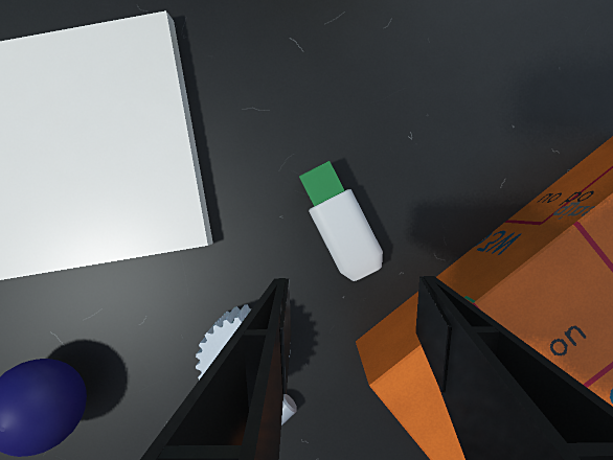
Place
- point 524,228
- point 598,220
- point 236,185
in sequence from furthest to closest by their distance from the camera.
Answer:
point 236,185, point 524,228, point 598,220

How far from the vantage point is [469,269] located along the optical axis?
17.8 centimetres

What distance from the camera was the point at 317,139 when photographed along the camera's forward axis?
196 mm

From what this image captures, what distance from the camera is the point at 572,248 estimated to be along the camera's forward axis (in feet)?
0.480

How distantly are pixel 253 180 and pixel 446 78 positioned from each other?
4.03 inches

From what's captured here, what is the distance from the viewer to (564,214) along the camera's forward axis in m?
0.158

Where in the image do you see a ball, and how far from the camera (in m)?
(32,407), 0.169 m

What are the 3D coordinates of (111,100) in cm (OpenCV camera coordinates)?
(-8.9, -5.9, 18.7)

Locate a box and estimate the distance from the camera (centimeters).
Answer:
(539, 294), 14.7 centimeters

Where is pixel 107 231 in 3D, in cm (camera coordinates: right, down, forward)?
(-9.2, 0.1, 19.0)

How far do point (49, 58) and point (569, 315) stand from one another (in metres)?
0.239

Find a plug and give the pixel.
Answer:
[342,224]

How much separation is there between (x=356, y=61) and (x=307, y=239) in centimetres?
8.8

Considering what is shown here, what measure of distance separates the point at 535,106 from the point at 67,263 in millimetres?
230

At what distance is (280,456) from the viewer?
205 mm

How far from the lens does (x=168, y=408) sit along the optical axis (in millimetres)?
205

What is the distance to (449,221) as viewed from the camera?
19.7 cm

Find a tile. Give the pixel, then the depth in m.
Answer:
(82, 148), 0.188 m

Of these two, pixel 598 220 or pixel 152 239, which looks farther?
pixel 152 239

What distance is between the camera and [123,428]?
8.10 inches
